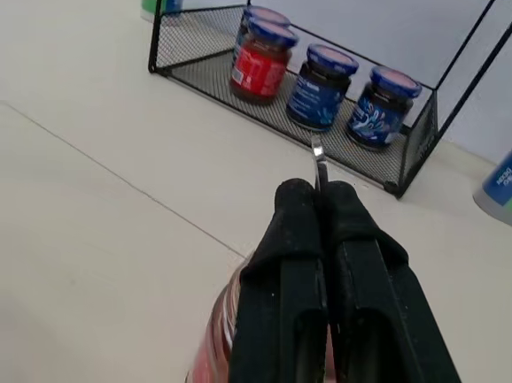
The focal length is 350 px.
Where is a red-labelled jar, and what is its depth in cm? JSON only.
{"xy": [259, 71], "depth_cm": 37.1}
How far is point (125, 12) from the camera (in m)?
0.503
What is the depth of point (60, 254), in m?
0.178
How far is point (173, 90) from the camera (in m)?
0.361
